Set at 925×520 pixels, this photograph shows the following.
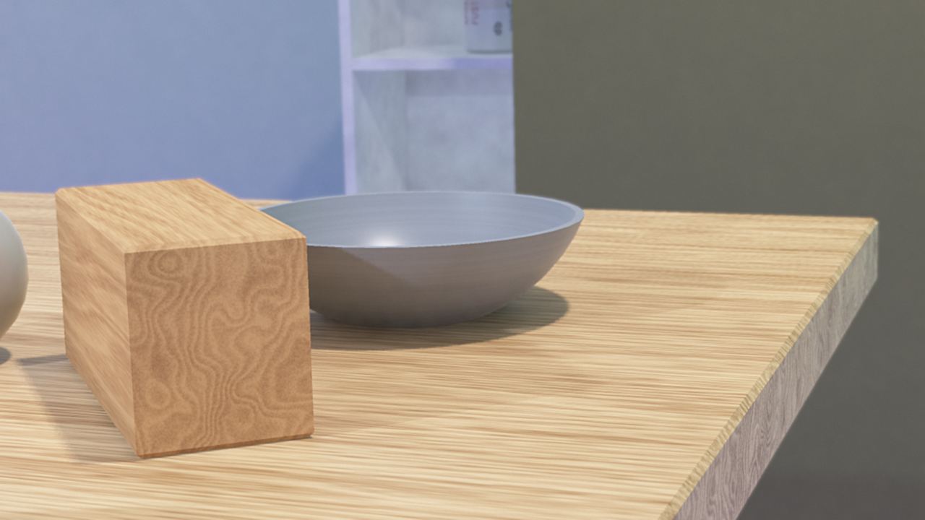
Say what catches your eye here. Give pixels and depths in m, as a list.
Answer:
- block [186,315]: 0.436 m

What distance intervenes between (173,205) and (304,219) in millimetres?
149

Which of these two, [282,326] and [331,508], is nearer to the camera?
[331,508]

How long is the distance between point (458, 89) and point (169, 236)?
6.460ft

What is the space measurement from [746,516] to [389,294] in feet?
3.755

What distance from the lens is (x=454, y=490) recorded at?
1.337 feet

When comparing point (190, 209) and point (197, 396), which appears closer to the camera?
point (197, 396)

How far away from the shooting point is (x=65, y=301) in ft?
1.759

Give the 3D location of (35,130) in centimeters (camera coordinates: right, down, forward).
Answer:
(-72.3, -22.0, 291.4)

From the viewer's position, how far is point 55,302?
637mm

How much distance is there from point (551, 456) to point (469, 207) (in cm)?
23.2

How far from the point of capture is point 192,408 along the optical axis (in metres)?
0.440

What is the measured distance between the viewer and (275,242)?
44.1cm

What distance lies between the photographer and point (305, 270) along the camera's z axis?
0.445m

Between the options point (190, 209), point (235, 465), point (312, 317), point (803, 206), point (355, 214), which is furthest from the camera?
point (803, 206)

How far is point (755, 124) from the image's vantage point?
1.566 meters

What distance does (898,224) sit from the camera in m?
1.539

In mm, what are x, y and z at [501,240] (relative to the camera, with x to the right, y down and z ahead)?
(12, -6, 549)
